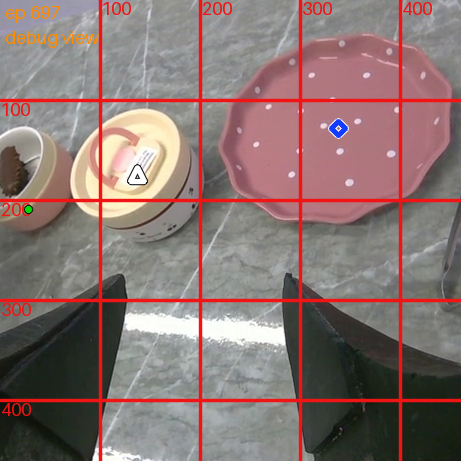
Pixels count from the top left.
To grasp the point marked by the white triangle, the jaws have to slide left.
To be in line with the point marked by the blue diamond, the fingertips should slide 11.3 cm to the right.
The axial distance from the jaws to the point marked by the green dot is 20.7 cm.
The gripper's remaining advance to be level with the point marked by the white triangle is 17.9 cm.
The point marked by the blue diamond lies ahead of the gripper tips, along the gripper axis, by 21.8 cm.
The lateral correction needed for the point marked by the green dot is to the left.
